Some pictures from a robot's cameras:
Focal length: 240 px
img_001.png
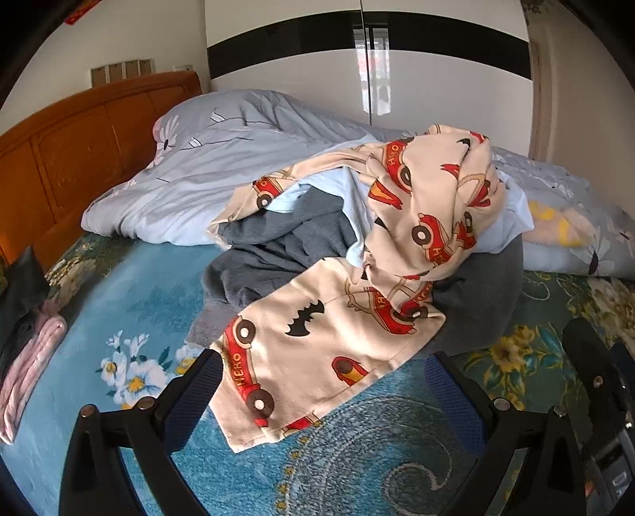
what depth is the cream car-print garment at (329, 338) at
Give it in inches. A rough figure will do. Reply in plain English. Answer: 8 in from the camera.
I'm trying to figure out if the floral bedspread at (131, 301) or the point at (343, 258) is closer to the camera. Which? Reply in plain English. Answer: Closer: the point at (343, 258)
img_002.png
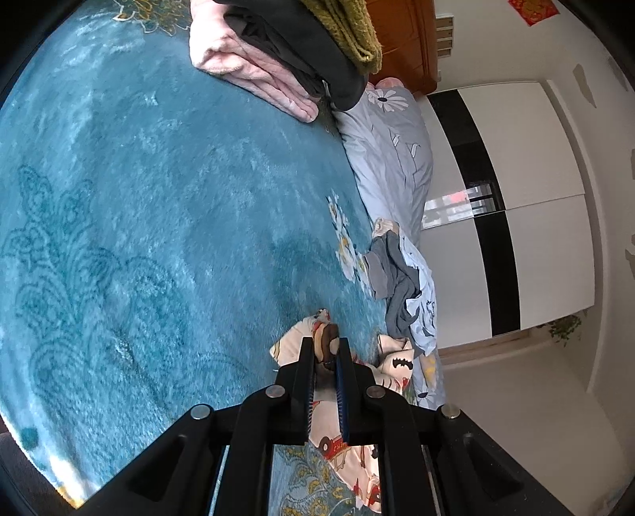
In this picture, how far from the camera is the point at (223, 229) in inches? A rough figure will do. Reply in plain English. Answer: Around 7 in.
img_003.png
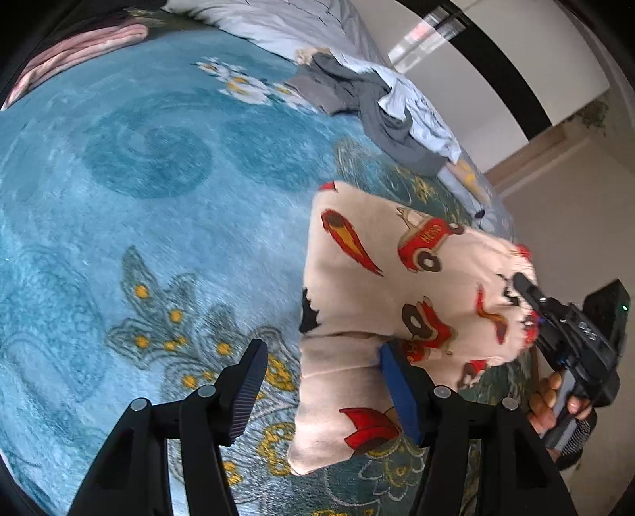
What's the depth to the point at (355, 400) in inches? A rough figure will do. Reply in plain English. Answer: Roughly 4 in from the viewpoint.
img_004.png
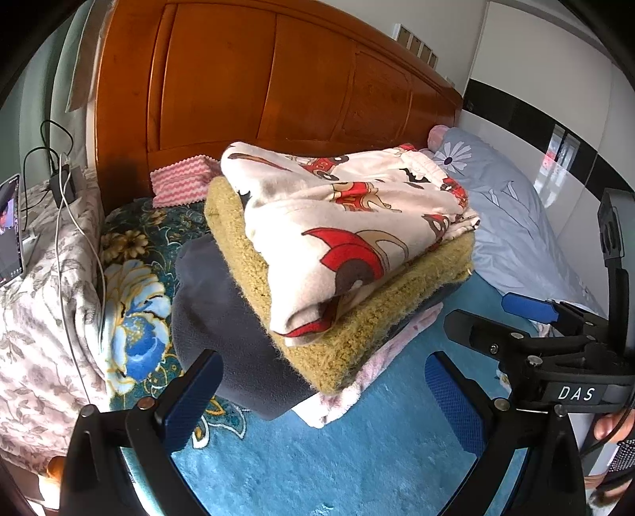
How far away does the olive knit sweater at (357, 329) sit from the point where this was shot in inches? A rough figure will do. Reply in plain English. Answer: About 4 in.
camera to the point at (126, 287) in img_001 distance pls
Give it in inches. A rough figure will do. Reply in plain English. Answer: It's about 13 in away.
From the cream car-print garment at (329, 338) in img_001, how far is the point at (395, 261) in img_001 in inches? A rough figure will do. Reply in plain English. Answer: Looks like 3 in.
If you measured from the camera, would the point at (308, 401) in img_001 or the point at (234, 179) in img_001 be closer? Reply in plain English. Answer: The point at (308, 401) in img_001.
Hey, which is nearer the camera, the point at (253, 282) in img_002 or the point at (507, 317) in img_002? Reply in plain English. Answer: It looks like the point at (253, 282) in img_002 is nearer.
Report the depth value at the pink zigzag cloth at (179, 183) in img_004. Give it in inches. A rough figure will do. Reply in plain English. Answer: Approximately 19 in.
